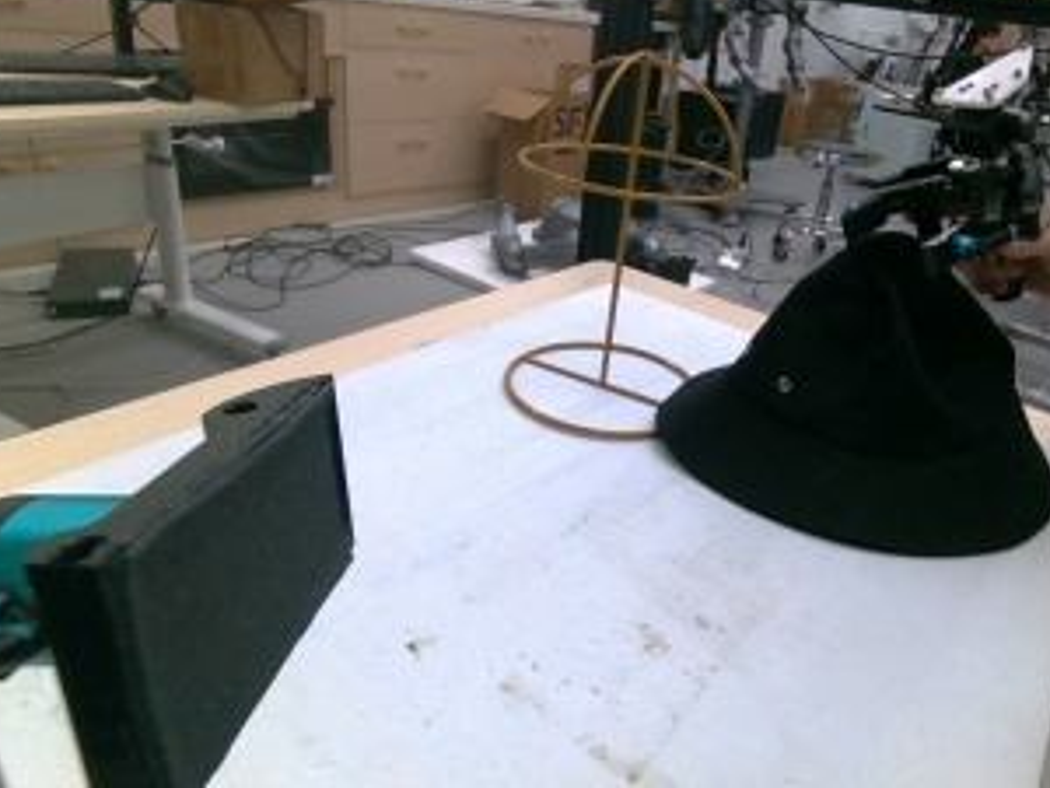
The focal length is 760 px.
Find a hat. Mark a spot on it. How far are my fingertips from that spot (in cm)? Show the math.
Where the fingertips would meet: pixel (695, 418), depth ≈ 11.4 cm
Hat: pixel (859, 432), depth ≈ 51.2 cm
Forward = object depth - fingertip depth = 51.2 - 11.4 = 39.8 cm
Right of the fingertips ≈ 14.4 cm
Down from the fingertips ≈ 3.6 cm
Total distance = √(forward² + right² + down²) = √(39.8² + 14.4² + 3.6²) = 42.5 cm
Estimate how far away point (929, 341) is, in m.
0.529
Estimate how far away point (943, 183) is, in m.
0.528
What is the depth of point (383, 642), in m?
0.360
